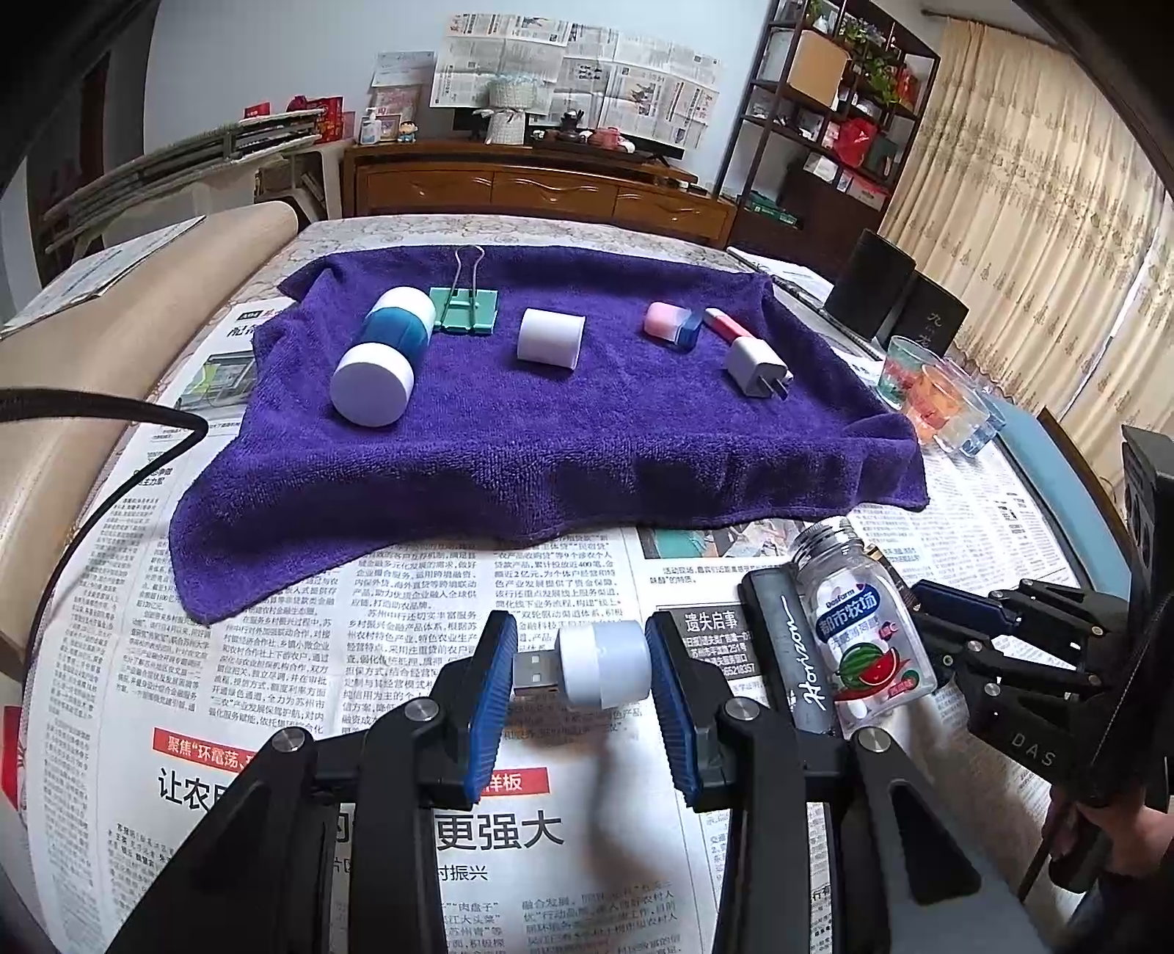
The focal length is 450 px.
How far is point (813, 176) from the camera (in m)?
1.681
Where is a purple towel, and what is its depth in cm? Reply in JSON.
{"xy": [503, 448], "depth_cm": 13.8}
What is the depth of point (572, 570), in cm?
15.7
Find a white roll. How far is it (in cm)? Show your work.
Position in the image: (548, 336)
Endpoints: (518, 332), (580, 343)
Size in the image = √((580 - 518)² + (343 - 332)²) = 63 px
Real size ≈ 3.1 cm
Distance = focal length × real size / size in the image = 450 × 3.1 / 63 = 22.1 cm
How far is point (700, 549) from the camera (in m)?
0.172
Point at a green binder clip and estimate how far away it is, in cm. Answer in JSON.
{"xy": [462, 310], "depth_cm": 23.2}
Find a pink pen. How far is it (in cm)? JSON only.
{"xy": [715, 319], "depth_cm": 29.5}
